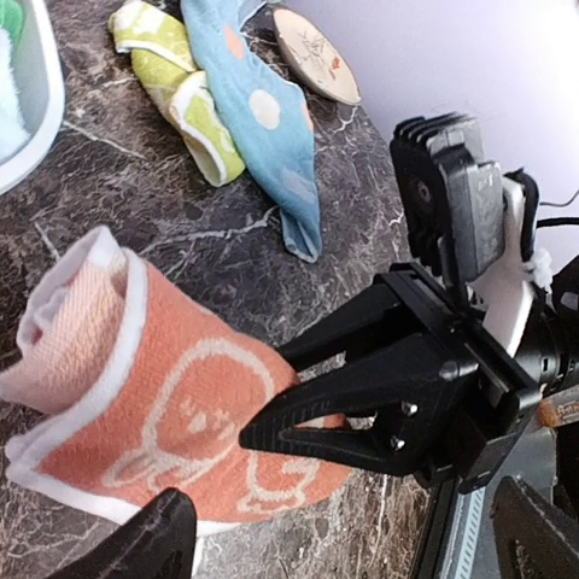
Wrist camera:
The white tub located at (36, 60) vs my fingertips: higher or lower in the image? In the image, the white tub located at (36, 60) appears higher than the fingertips.
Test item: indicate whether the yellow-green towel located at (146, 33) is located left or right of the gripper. With the gripper as reference, the yellow-green towel located at (146, 33) sits to the left.
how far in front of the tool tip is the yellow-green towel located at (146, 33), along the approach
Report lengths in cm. Only counting the approach direction, the yellow-green towel located at (146, 33) is forward of the fingertip plane by 28.8 centimetres.
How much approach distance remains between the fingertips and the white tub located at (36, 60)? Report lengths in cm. Measured along the approach axis, the fingertips are short of the white tub located at (36, 60) by 11.2 centimetres.
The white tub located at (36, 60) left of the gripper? Yep
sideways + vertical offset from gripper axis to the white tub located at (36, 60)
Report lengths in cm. The sideways and vertical offset from the gripper's axis to the white tub located at (36, 60) is 14.9 centimetres left and 13.1 centimetres up.
